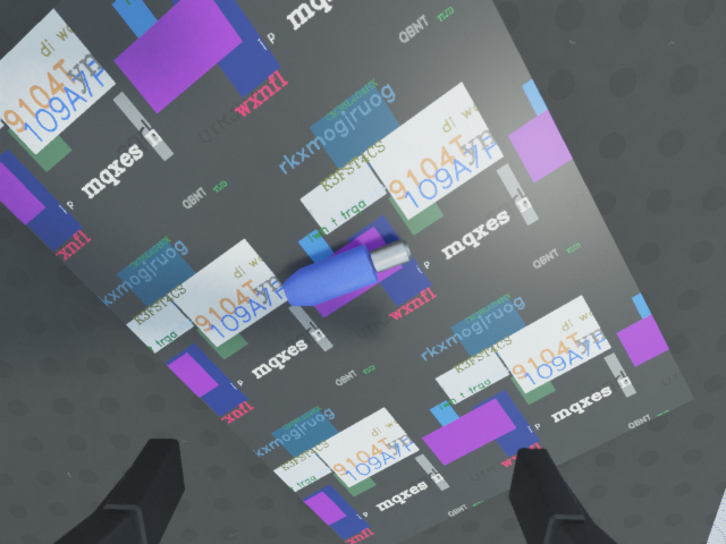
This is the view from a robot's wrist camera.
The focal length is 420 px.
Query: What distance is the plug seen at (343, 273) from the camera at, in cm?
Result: 14.2
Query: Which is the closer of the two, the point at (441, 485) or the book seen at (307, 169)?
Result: book seen at (307, 169)
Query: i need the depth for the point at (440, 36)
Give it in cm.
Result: 12.9
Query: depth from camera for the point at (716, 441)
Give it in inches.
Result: 8.0
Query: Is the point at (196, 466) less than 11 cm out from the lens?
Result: no
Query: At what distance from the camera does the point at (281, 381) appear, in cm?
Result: 17.3
